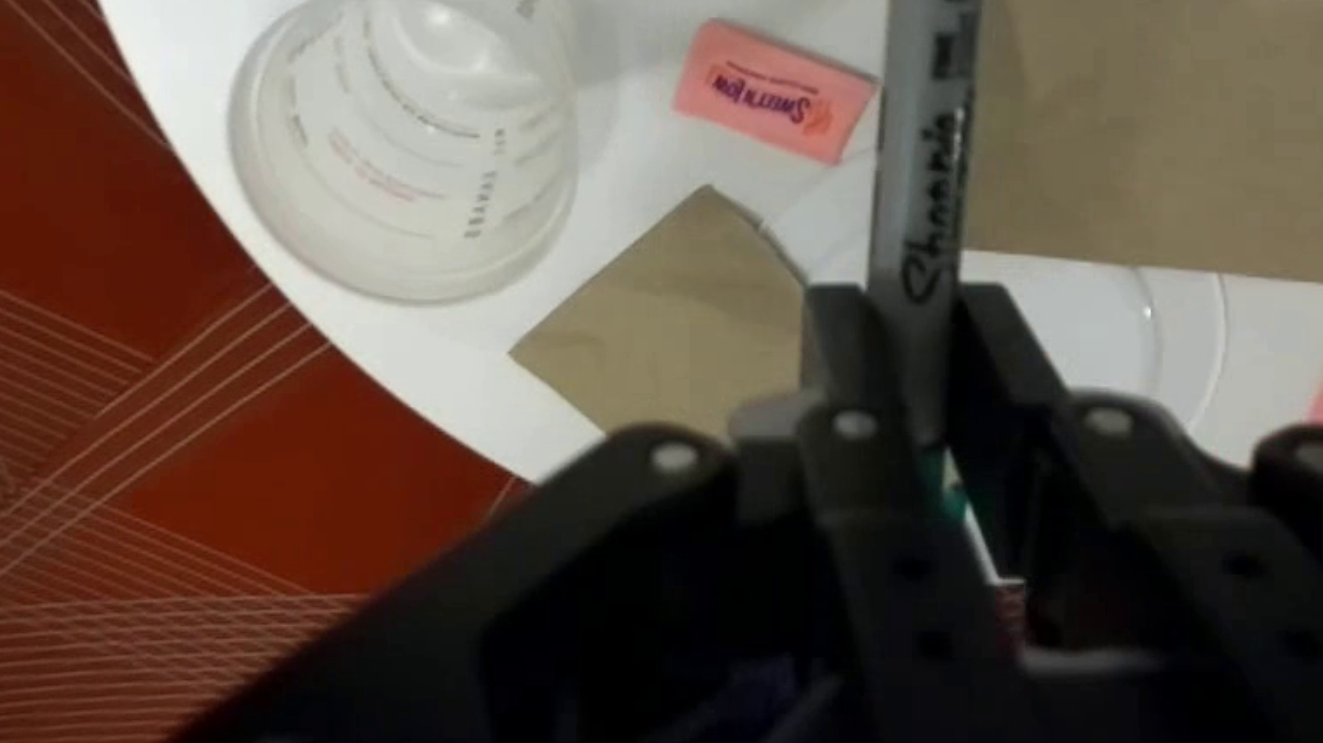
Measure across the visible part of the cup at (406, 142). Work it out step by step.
Actual size ~ 9.9 cm
Endpoints: (265, 224), (568, 50)
Apparent size = sqrt((568 - 265)**2 + (224 - 50)**2) = 349 px
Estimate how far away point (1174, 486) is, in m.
0.12
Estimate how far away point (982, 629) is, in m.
0.09
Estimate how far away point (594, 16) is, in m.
0.43
